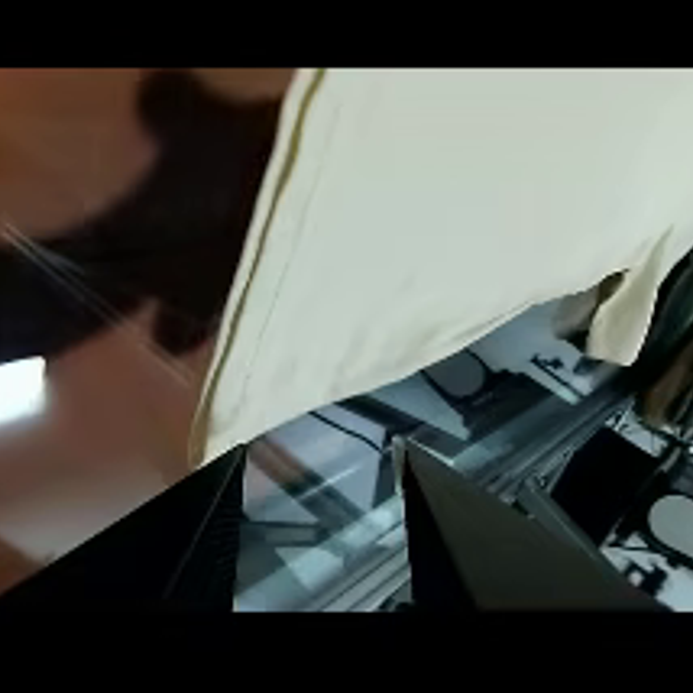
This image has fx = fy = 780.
[INFO] pixel (8, 370) range from camera (centimeters): 21.7
[INFO] farther item, pixel (137, 419) vs pixel (63, 157): pixel (137, 419)
[INFO] pixel (529, 127) depth value (centimeters): 31.3
[INFO] depth of pixel (85, 312) (centimeters): 22.7
[INFO] pixel (24, 374) depth value (centimeters): 22.2
[INFO] pixel (92, 215) distance from lens (centimeters): 20.8
[INFO] spatial distance pixel (137, 419) to pixel (85, 312) (centimeters): 6.1
[INFO] 3D dist pixel (63, 157) to pixel (92, 215) (centimeters): 2.1
